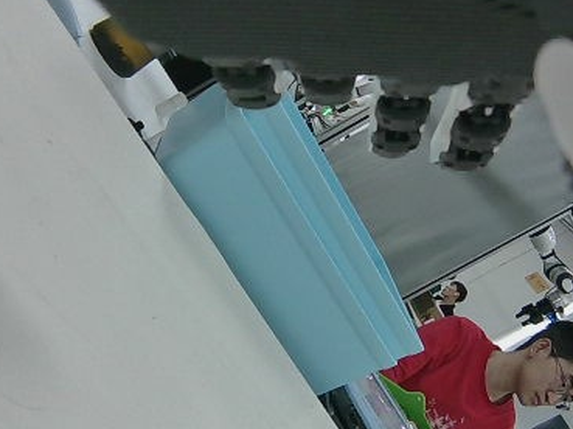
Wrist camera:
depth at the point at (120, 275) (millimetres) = 443
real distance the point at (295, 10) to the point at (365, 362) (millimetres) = 667
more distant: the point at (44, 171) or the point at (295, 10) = point at (44, 171)
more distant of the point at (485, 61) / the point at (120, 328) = point at (120, 328)
